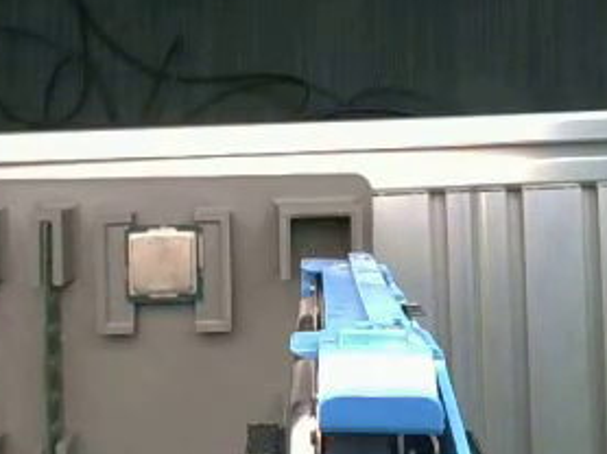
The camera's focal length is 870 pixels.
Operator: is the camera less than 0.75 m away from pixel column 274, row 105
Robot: no
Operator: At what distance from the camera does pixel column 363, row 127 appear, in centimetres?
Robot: I'd estimate 43.2 cm.
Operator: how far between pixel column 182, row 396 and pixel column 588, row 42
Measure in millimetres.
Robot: It's about 955 mm.
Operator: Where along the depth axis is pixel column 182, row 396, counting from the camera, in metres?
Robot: Looks like 0.434 m.
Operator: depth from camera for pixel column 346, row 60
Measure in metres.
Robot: About 1.203 m.
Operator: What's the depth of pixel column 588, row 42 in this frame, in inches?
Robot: About 47.1 in.
